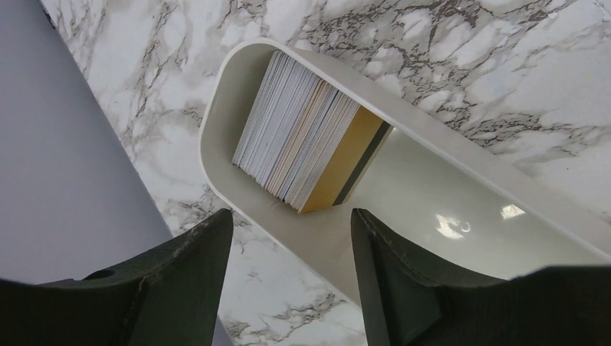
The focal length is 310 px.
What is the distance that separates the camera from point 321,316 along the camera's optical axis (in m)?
0.29

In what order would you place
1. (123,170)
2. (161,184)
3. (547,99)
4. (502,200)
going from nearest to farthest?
1. (547,99)
2. (502,200)
3. (161,184)
4. (123,170)

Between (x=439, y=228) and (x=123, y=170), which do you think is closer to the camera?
(x=439, y=228)

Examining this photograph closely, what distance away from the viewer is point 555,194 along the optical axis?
0.18m

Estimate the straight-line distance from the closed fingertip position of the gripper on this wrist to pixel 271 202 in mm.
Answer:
65

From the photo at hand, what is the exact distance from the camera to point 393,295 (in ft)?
0.27

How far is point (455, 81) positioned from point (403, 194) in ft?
0.27

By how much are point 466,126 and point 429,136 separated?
0.219 feet

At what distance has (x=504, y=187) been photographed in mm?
135

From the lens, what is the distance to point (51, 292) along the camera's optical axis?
0.04 meters

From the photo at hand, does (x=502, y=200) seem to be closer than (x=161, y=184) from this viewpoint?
Yes

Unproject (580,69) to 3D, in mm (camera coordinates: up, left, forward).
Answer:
(58, -146, 166)

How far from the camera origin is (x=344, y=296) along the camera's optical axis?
17.6cm

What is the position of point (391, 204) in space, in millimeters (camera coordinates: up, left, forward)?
(-20, -61, 231)

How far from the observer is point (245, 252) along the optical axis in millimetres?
317

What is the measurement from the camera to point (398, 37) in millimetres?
203

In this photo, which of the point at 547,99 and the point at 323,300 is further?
the point at 323,300

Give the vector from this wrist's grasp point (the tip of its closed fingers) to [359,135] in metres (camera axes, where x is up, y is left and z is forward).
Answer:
(0.044, -0.039, 0.043)

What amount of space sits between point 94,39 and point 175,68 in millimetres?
128

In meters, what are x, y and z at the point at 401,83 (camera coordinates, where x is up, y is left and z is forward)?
(0.063, -0.063, 0.209)

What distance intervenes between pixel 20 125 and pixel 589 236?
49.6cm

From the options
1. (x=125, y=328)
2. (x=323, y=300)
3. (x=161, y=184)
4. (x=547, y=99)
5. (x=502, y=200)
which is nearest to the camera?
(x=125, y=328)

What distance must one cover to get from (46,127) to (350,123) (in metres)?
0.38

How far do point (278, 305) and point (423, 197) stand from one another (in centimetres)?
18.6

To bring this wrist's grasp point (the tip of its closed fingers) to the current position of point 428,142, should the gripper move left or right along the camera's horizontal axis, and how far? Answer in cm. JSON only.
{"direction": "right", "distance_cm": 6.0}

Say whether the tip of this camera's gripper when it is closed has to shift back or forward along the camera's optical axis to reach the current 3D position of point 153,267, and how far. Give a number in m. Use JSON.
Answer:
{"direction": "back", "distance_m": 0.071}

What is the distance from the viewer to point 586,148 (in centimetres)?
17.3
